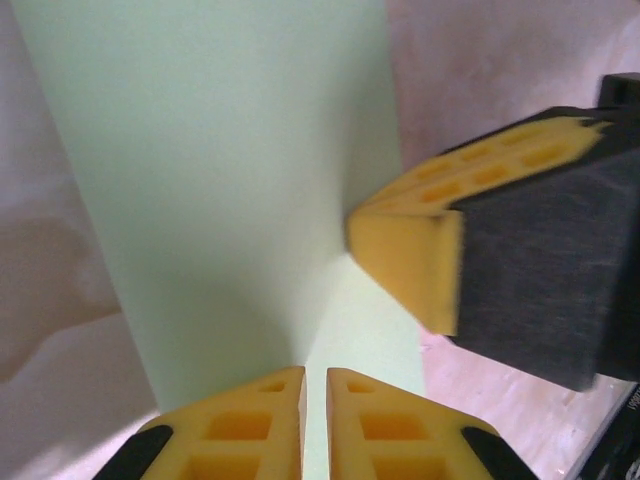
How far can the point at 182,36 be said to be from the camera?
8.3 cm

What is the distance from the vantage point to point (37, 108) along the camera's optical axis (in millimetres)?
71

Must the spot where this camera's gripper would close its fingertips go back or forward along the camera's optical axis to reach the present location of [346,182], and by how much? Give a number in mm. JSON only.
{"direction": "forward", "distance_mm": 22}

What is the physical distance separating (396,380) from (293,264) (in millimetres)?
68

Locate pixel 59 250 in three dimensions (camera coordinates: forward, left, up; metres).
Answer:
(0.077, 0.050, -0.001)

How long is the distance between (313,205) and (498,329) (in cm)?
5.6

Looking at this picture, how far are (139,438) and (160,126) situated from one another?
60 millimetres

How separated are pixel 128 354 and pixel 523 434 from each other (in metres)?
0.23

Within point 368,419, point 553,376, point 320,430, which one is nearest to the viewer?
point 368,419

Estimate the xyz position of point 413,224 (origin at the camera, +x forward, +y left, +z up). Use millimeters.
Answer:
(90, -23, 4)

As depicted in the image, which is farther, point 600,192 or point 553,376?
point 553,376

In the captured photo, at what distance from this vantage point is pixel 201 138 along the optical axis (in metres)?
0.09

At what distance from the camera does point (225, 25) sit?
0.09m

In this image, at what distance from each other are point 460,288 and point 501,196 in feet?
0.07

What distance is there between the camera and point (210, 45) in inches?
3.41

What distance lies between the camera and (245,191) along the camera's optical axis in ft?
0.32

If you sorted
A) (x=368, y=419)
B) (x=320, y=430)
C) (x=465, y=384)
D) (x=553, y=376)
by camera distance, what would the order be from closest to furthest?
(x=368, y=419) < (x=553, y=376) < (x=320, y=430) < (x=465, y=384)

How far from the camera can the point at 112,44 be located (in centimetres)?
7.6

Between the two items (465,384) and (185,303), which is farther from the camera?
(465,384)

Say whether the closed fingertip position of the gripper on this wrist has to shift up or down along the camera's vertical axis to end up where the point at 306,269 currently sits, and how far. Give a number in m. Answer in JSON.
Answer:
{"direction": "up", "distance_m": 0.027}

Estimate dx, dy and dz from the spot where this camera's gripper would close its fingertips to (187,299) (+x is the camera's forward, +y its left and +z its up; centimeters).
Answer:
(0.1, 3.1, 2.1)

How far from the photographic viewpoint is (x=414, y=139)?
0.13 meters

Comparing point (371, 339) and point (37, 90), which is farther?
point (371, 339)

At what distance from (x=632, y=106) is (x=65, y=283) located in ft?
0.49

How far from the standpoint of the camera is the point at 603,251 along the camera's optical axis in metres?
0.08

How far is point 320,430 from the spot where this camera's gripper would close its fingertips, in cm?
4.4

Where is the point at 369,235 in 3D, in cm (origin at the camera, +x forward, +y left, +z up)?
(10.7, -1.5, 0.2)
